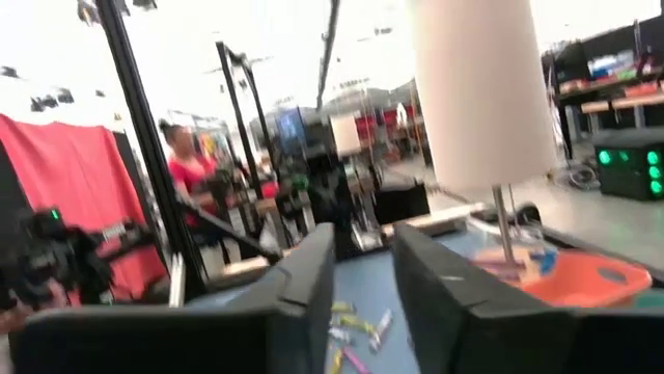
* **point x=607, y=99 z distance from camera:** 429 cm
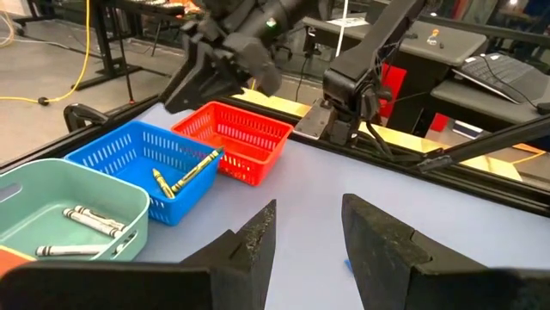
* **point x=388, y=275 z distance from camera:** 7 cm
